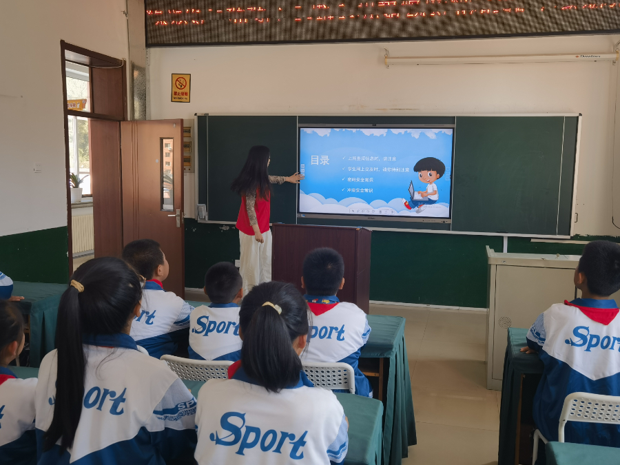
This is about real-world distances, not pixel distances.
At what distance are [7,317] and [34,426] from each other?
300 millimetres

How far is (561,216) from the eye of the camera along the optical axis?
15.3 ft

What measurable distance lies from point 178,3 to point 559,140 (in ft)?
12.9

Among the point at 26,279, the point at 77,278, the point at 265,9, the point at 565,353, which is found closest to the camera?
the point at 77,278

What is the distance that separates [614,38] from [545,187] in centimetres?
136

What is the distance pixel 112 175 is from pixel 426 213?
11.0 ft

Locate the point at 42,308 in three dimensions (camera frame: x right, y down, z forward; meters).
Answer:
(-1.52, 0.43, 3.12)

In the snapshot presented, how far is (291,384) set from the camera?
3.88 ft

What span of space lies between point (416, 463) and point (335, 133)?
3.36m

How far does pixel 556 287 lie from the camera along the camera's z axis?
331 centimetres

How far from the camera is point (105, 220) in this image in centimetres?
590

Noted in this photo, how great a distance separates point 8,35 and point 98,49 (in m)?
1.05

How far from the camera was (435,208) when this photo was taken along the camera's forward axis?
16.4ft

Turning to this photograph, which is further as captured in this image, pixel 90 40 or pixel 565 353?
pixel 90 40

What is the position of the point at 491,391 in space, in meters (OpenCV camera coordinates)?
(1.16, 1.01, 3.39)

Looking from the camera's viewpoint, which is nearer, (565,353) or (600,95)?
(565,353)

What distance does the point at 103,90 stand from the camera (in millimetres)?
5548

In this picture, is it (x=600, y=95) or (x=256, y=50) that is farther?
(x=256, y=50)

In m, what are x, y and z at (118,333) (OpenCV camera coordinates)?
(-0.48, 0.25, 1.36)

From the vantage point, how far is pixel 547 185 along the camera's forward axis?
467 cm

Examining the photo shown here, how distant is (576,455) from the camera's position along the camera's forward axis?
137cm

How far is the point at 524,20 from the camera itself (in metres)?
4.62

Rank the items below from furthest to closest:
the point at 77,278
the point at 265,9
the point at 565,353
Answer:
1. the point at 265,9
2. the point at 565,353
3. the point at 77,278
